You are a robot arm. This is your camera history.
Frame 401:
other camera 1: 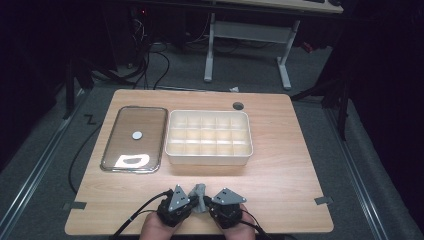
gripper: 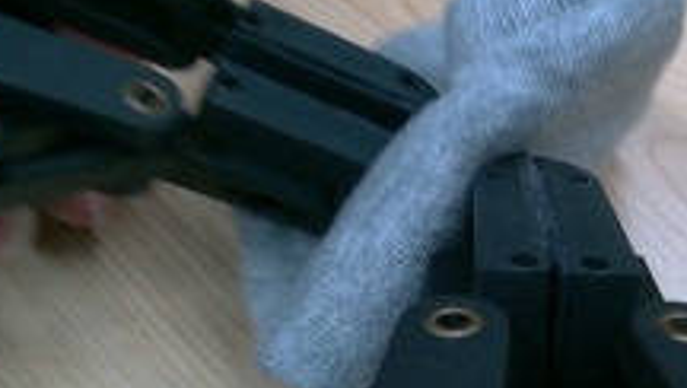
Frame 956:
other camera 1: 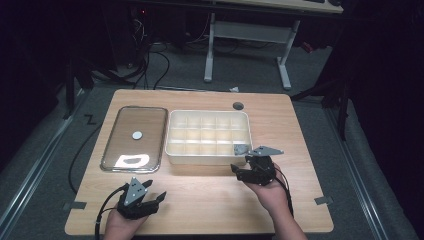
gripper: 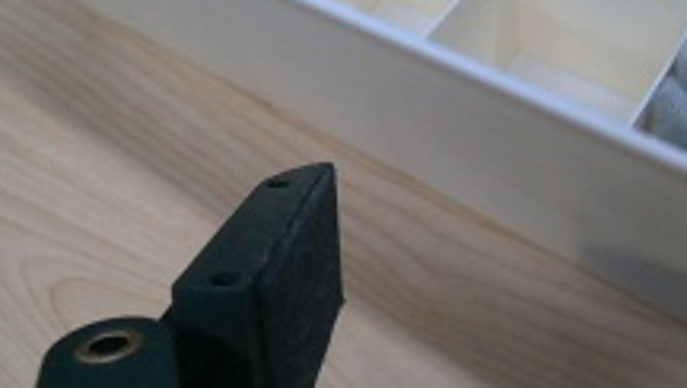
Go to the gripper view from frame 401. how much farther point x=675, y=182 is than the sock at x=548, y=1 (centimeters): 4
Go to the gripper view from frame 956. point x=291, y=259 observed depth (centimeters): 8
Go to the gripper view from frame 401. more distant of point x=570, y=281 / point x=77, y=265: point x=77, y=265
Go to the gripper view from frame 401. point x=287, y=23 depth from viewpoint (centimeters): 11
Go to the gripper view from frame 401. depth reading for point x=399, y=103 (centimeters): 11
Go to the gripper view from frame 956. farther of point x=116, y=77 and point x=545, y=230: point x=116, y=77
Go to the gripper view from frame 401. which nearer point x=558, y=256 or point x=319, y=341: point x=558, y=256
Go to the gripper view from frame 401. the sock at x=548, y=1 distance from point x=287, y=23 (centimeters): 4
